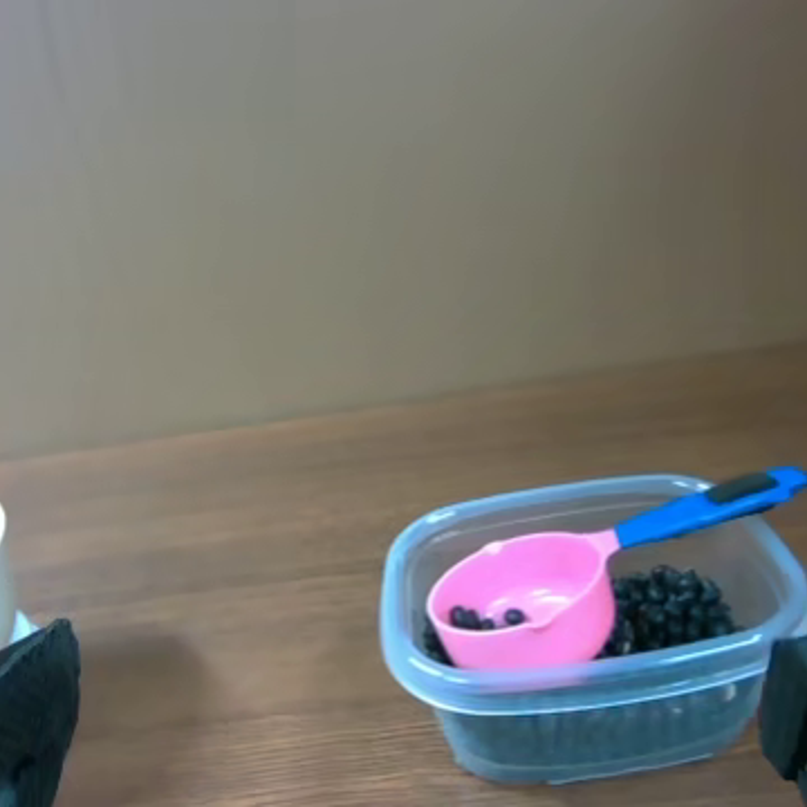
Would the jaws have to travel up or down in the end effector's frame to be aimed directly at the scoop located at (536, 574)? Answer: down
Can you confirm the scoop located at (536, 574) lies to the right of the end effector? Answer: yes
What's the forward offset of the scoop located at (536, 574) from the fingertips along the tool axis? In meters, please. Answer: 0.182 metres
